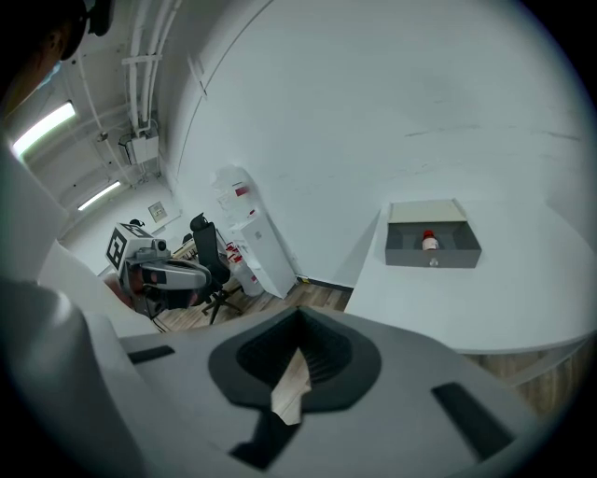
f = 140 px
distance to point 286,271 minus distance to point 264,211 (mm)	186
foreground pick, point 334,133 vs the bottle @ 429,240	bottle @ 429,240
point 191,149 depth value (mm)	1270
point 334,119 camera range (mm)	522
